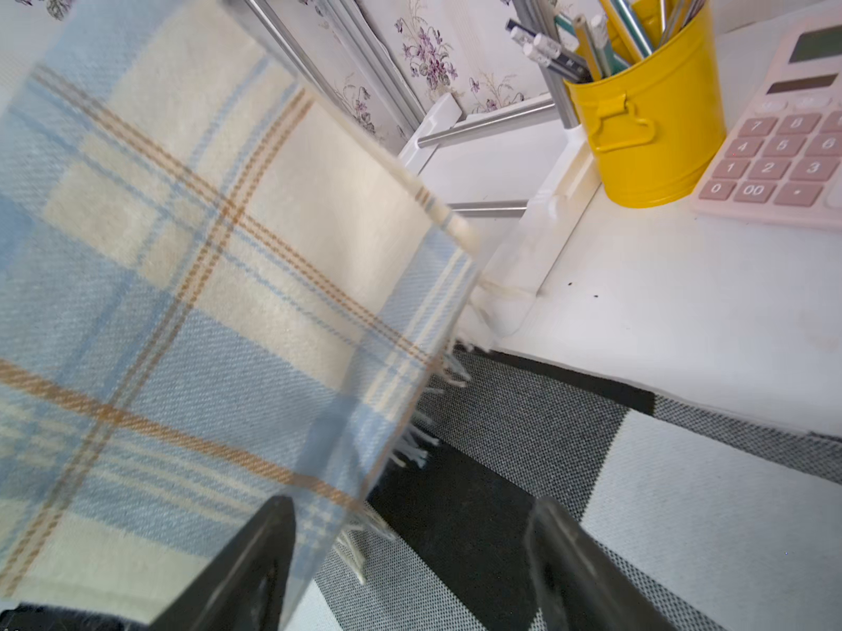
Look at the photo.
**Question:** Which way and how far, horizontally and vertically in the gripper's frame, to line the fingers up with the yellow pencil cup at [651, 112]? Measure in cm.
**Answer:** 17.0 centimetres to the right / 9.5 centimetres up.

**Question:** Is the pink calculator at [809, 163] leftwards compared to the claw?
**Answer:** Nope.

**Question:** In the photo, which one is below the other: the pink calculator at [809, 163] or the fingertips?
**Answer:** The fingertips.

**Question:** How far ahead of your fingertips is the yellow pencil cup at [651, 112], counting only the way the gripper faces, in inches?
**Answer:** ~8.5 inches.

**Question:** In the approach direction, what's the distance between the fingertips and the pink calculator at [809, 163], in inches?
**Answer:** ~7.1 inches.

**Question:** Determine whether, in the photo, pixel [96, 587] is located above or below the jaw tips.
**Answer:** Below.

